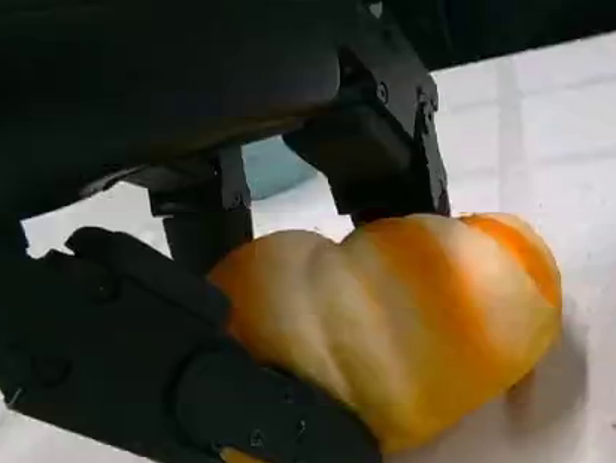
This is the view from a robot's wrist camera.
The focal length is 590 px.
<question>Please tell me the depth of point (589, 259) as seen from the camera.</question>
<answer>Approx. 19.2cm.</answer>
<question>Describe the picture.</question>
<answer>A black robotic hand grips a shiny orange and cream bread-like object above a white surface, with a pale blue-green item partly visible behind it.</answer>
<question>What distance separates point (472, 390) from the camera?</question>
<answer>Approx. 12.5cm.</answer>
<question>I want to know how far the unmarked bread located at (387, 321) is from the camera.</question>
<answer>Approx. 12.6cm.</answer>
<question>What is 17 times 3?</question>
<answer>17 times 3 is 51.</answer>
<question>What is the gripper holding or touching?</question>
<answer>It is holding a bread-like object with orange and cream stripes.</answer>
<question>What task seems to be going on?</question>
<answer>Grasping a bread-like item</answer>
